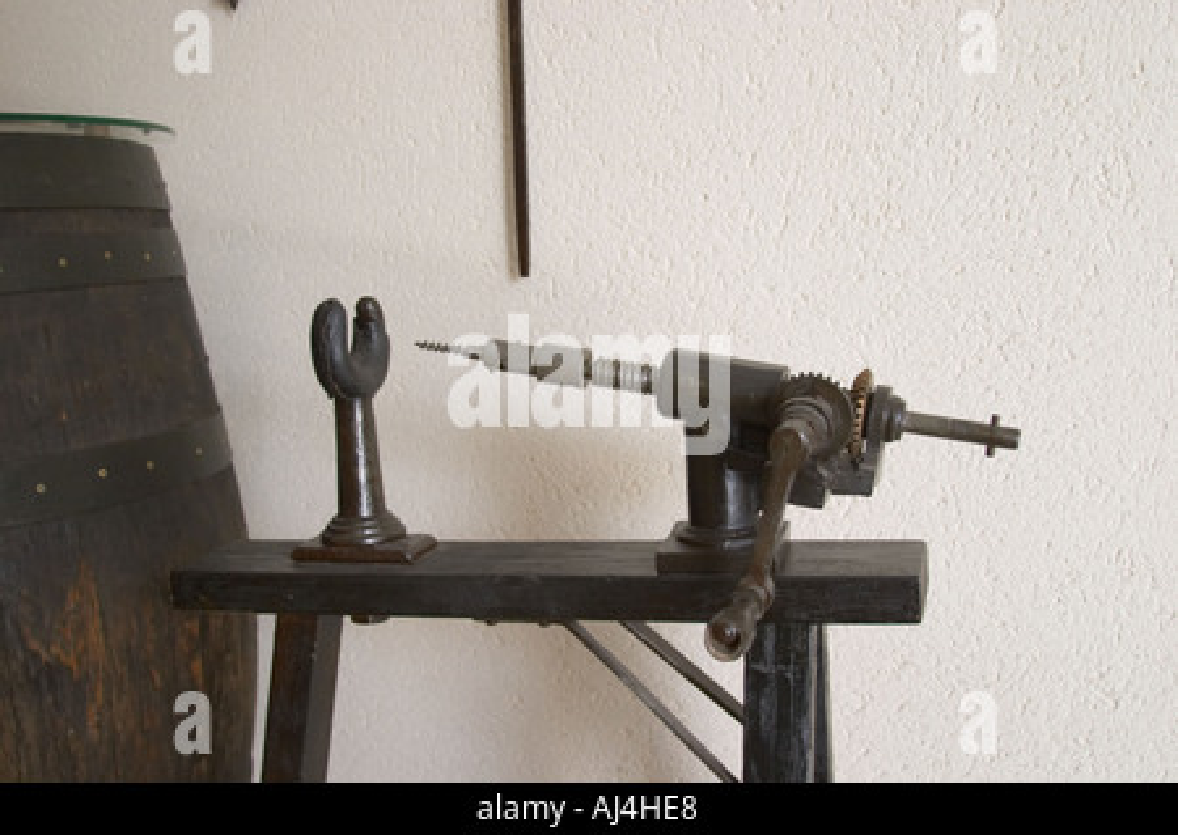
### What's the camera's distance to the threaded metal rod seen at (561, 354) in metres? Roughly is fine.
Looks like 1.8 meters.

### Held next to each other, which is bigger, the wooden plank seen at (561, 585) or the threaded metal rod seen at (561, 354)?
The wooden plank, in real size.

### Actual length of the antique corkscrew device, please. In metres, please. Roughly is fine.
0.6 meters.

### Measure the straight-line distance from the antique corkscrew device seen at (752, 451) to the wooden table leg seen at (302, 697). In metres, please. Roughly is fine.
It comes to 0.5 meters.

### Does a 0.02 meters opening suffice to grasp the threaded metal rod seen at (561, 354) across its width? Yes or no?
no

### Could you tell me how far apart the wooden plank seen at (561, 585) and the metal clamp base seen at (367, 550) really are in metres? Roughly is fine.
0.2 meters or so.

